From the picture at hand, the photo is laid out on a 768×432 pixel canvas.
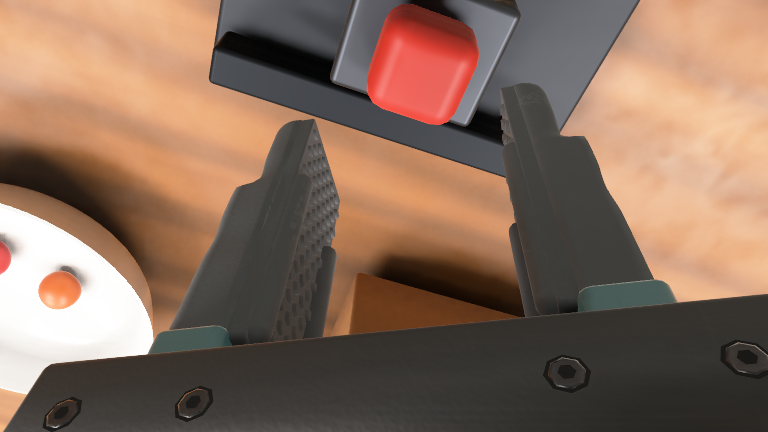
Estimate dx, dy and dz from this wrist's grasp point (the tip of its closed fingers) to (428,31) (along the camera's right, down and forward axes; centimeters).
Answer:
(0.6, -4.1, 2.7)

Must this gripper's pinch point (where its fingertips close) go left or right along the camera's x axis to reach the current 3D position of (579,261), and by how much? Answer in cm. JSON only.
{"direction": "right", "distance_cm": 2.2}

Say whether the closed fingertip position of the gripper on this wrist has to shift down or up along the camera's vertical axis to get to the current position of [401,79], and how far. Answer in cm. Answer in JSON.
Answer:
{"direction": "up", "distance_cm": 2.7}

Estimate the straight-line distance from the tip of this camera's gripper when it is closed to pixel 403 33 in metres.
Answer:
0.048

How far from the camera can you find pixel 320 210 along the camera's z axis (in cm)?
13.9

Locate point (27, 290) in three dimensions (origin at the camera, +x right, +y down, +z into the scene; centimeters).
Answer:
(-25.4, 5.3, 39.6)

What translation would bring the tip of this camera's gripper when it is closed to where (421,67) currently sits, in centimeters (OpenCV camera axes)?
(0.4, -3.0, 3.1)

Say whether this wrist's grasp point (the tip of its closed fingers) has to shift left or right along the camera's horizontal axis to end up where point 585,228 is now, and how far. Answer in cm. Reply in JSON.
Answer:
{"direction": "right", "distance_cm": 2.5}

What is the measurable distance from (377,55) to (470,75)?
0.105ft

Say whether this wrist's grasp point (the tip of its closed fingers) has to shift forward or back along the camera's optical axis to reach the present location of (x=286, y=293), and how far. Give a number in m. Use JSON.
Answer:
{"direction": "back", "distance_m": 0.043}

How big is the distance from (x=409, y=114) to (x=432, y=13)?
3.5 cm

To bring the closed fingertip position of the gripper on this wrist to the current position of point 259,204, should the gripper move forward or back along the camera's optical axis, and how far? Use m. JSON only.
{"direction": "back", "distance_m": 0.035}

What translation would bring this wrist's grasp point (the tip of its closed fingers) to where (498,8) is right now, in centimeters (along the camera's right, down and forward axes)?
(3.3, -5.5, 4.6)

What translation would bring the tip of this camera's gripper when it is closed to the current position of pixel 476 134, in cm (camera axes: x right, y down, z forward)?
(3.4, -1.8, 9.8)

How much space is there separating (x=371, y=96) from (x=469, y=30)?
4.0 centimetres

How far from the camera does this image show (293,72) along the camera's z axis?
23.8 centimetres

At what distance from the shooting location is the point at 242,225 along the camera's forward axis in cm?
11.2

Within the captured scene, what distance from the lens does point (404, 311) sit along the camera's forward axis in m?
0.337

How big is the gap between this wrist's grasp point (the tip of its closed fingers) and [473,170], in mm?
178

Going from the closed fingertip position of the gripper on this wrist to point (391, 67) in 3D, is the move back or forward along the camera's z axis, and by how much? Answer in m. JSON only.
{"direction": "forward", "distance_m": 0.032}
